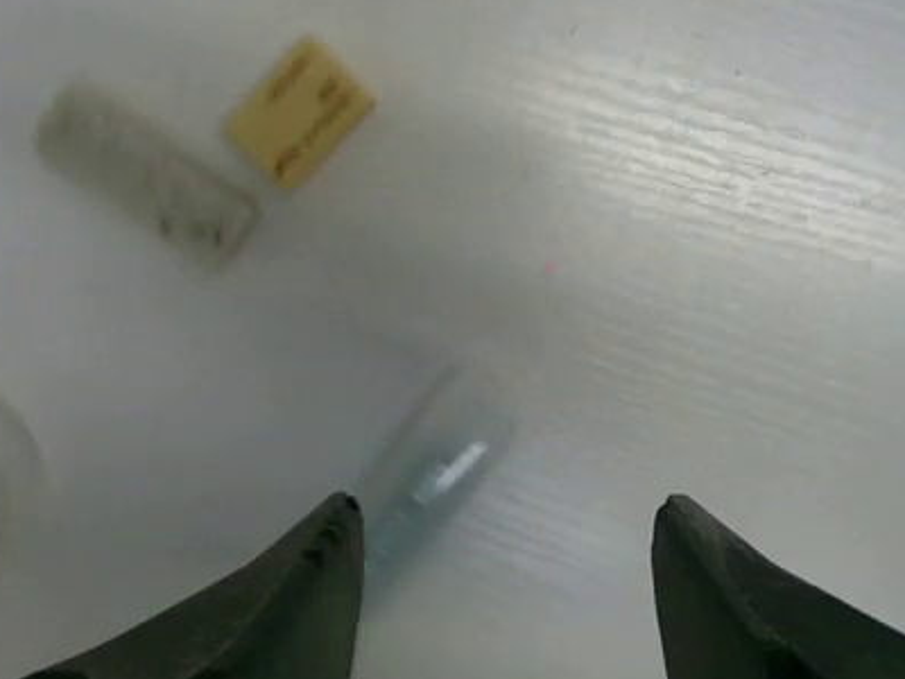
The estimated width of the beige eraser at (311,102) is 1.2 in.
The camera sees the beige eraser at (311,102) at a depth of 8.5 in.
